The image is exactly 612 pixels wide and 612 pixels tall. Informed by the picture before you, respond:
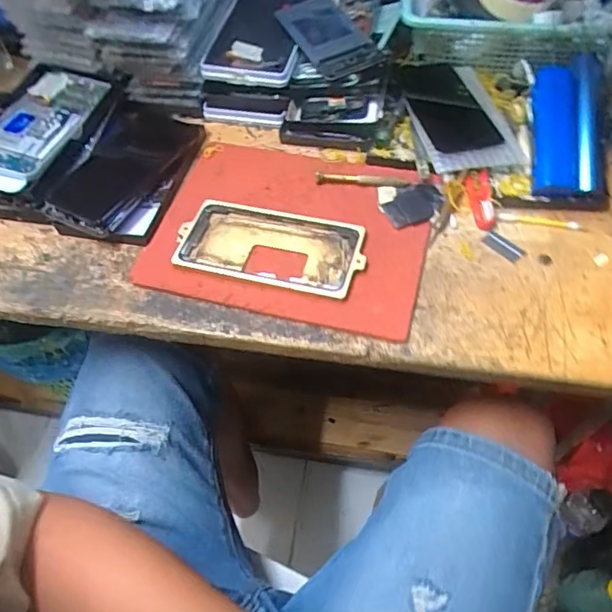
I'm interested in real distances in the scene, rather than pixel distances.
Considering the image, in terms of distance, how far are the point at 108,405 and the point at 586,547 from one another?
713mm

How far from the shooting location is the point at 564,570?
811 millimetres

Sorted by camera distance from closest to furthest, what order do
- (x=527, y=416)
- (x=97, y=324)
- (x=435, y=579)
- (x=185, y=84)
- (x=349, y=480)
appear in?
1. (x=435, y=579)
2. (x=97, y=324)
3. (x=527, y=416)
4. (x=185, y=84)
5. (x=349, y=480)

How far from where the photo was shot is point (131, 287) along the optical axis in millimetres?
458

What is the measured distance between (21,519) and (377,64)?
1.694ft

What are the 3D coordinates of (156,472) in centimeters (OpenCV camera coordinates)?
(-14.2, 15.8, 48.9)

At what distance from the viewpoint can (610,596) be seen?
67.3 centimetres

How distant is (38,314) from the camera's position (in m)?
0.448

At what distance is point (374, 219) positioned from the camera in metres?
0.486

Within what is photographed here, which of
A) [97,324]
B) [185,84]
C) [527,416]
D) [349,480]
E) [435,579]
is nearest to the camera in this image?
[435,579]

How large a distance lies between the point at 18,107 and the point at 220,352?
23.27 inches

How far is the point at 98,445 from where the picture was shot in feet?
1.583

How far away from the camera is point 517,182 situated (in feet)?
1.646

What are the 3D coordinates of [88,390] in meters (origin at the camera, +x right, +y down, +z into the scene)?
(-0.215, 0.083, 0.509)

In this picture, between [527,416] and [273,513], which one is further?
[273,513]

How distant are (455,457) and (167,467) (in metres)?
0.270

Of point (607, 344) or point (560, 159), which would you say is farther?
point (560, 159)

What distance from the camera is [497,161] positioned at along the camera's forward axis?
498 mm

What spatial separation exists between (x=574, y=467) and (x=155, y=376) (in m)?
0.595

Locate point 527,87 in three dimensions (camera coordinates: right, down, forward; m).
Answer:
(0.240, -0.237, 0.560)

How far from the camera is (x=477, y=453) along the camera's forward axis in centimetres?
45.1

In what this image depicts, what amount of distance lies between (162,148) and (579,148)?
17.53 inches

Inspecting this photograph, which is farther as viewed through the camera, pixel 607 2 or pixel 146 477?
pixel 607 2
